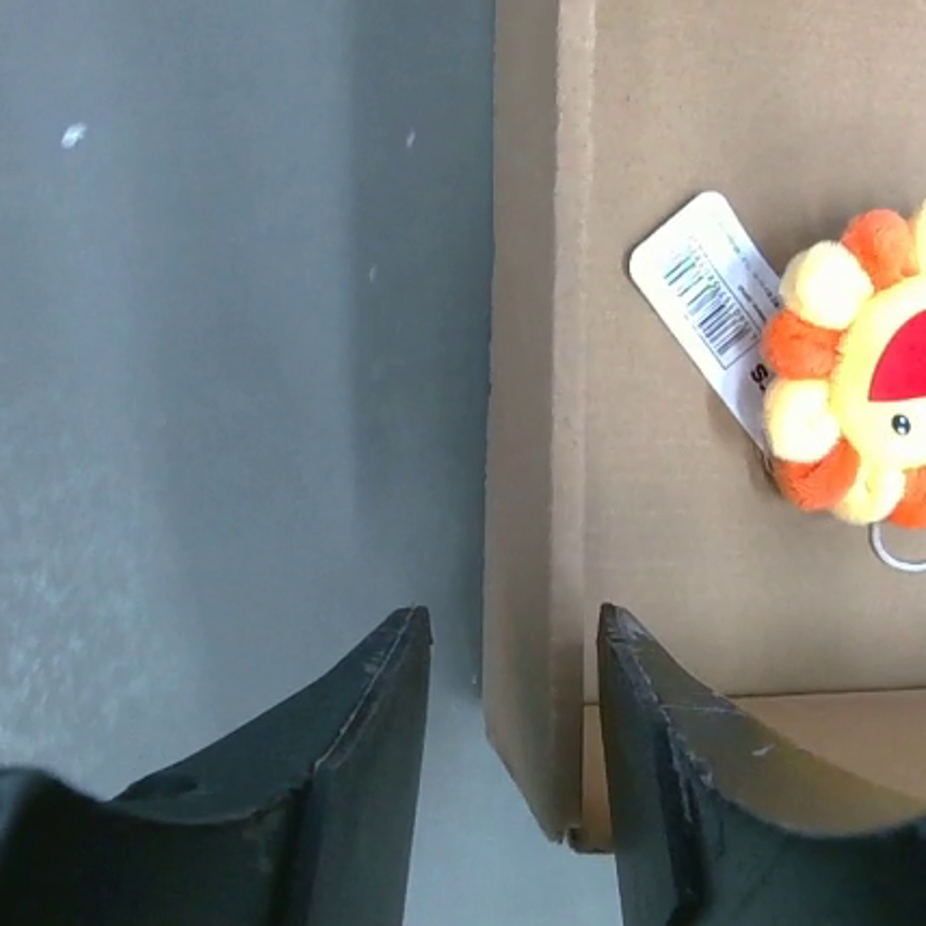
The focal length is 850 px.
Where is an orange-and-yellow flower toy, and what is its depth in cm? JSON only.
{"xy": [898, 334], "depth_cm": 16.5}
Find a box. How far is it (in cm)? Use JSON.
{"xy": [812, 109], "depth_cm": 18.3}
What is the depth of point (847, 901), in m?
0.046
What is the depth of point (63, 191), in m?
0.158
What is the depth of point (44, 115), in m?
0.155
